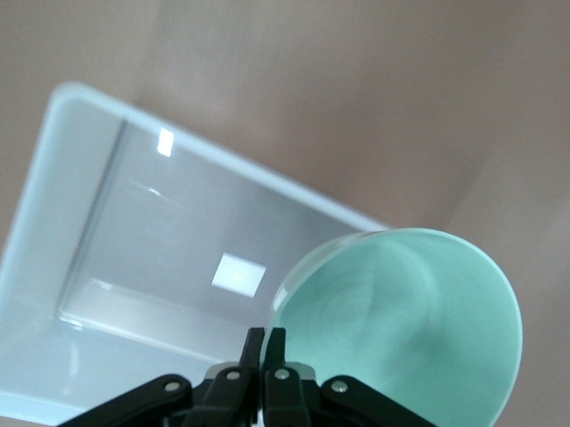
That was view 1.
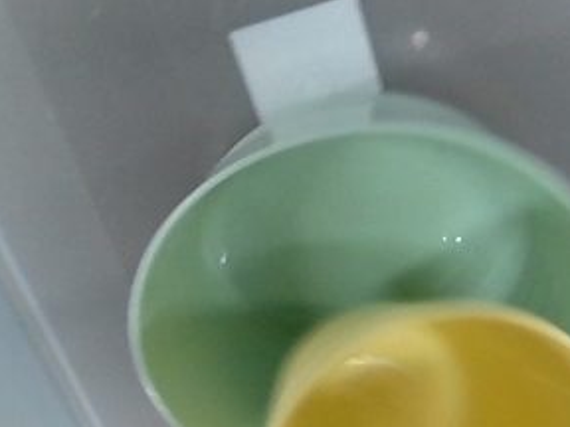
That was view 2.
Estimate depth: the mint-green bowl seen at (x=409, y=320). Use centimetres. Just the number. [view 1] 19.1
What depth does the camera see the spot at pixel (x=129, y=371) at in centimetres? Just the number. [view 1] 33.2
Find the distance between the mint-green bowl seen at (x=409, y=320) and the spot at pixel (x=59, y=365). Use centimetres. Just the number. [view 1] 30.4
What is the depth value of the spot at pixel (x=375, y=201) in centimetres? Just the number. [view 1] 34.7
